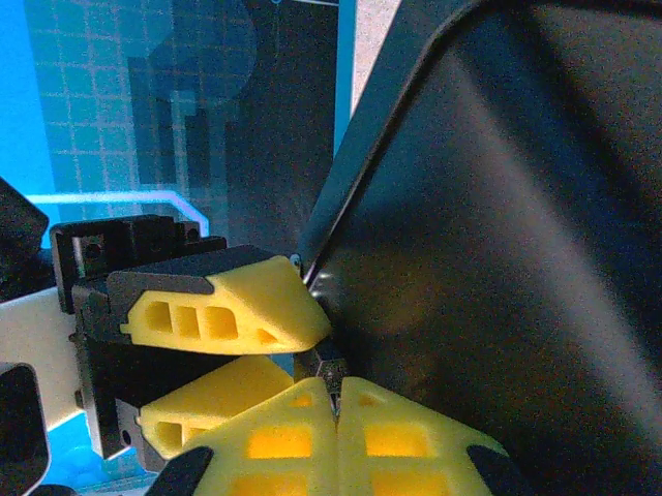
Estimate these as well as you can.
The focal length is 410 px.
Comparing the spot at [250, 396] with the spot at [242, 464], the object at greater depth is the spot at [250, 396].
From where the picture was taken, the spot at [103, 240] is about 15.7 cm away.
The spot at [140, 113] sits 57.2 cm from the camera.
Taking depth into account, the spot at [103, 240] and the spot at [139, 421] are 6.9 cm apart.
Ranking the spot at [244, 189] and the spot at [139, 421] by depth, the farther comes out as the spot at [244, 189].
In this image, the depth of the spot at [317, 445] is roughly 6.5 cm.
